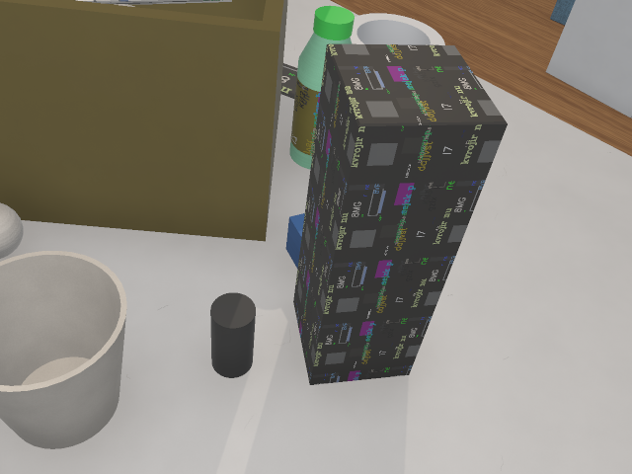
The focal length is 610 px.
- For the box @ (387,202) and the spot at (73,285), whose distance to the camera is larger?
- the spot at (73,285)
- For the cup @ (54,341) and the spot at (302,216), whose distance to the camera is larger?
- the spot at (302,216)
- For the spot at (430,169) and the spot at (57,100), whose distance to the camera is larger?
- the spot at (57,100)
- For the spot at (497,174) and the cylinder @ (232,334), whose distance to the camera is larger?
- the spot at (497,174)
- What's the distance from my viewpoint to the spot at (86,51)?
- 35.7 cm
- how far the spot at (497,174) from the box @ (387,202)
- 31.2 cm
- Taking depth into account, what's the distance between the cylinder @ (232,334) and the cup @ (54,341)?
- 10.9 cm
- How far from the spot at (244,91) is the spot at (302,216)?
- 10.6 cm
